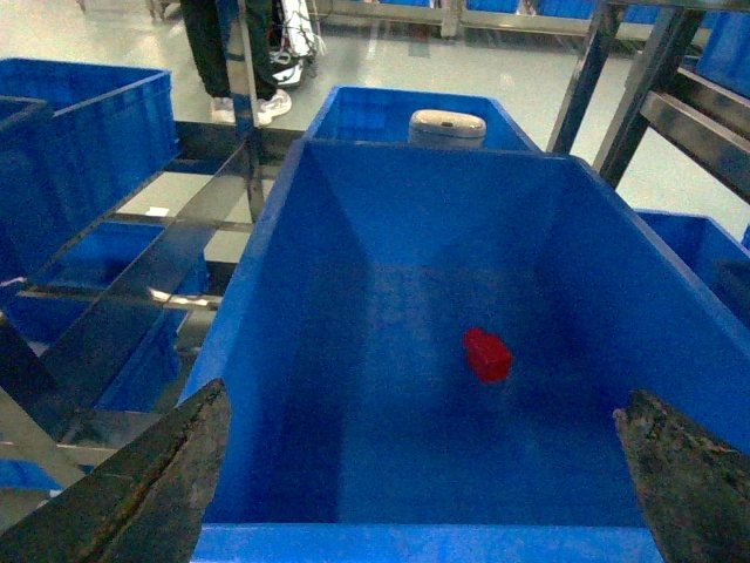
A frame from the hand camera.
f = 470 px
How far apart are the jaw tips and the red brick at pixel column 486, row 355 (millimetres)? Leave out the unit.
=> 398
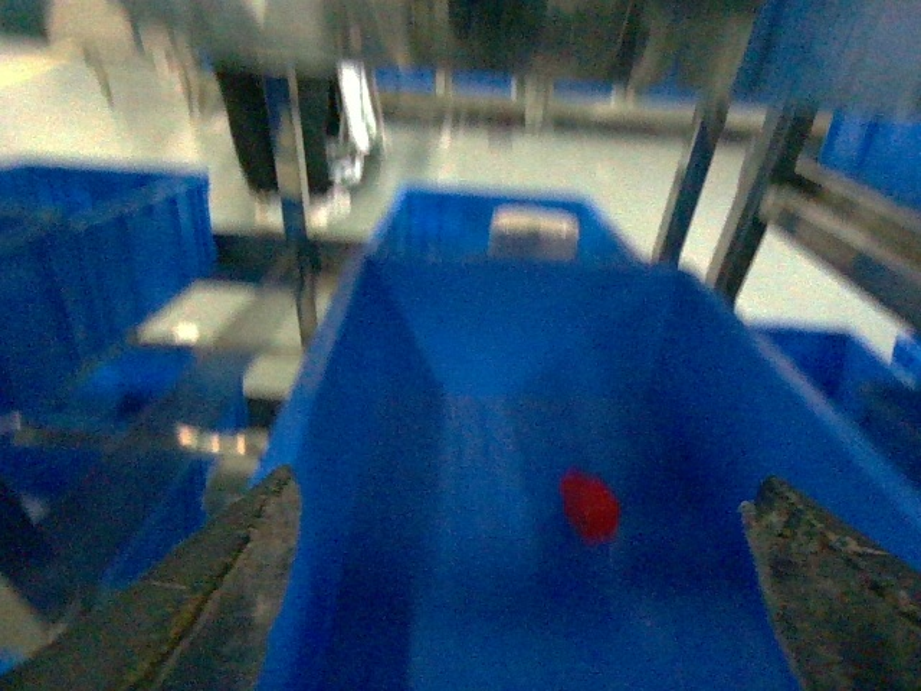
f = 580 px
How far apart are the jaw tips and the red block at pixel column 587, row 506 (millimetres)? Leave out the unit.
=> 409
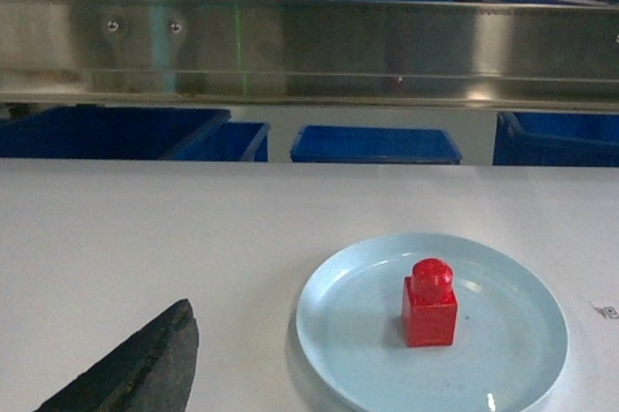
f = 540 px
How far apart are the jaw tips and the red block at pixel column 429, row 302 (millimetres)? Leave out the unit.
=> 250
